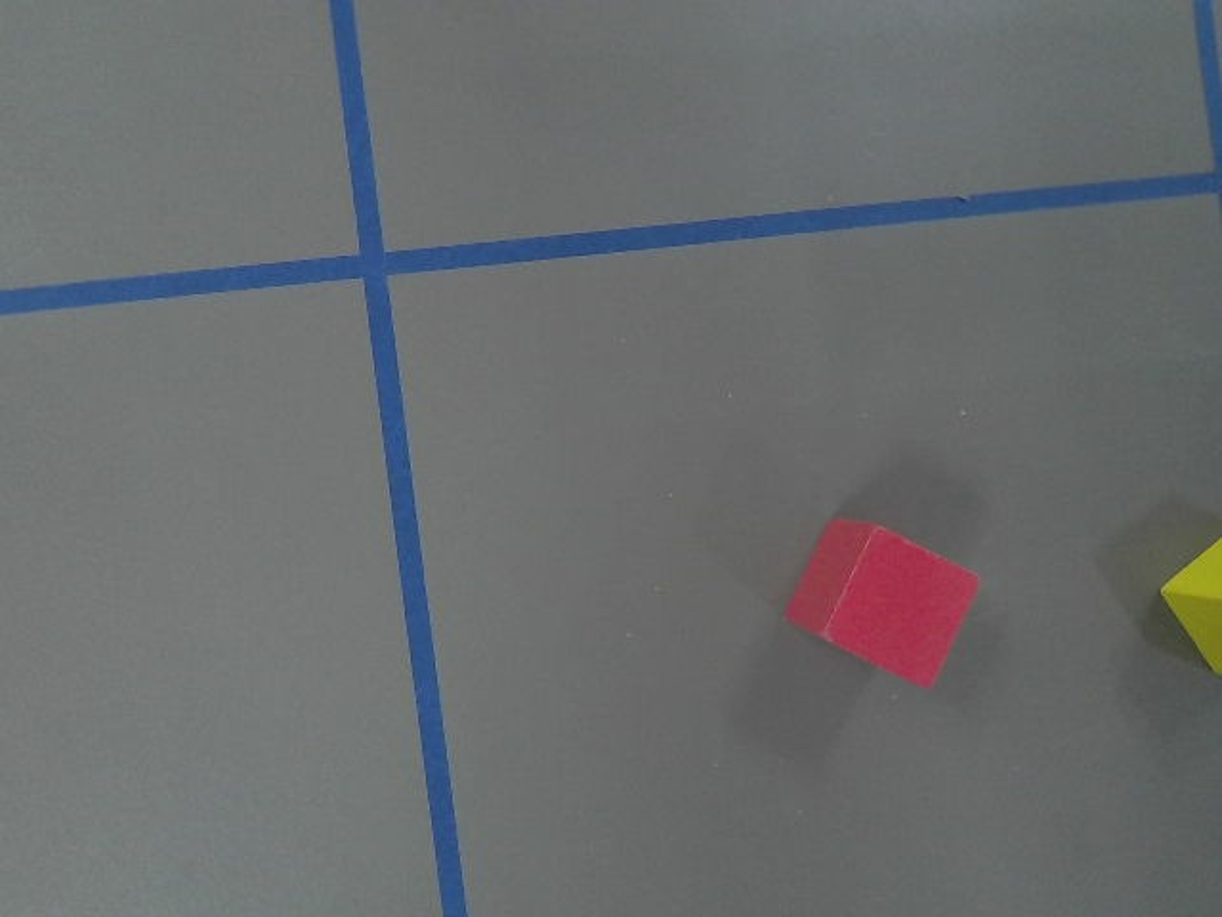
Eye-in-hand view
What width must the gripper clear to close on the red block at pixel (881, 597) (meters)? 0.06 meters.
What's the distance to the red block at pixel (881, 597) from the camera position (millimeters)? 348 millimeters.
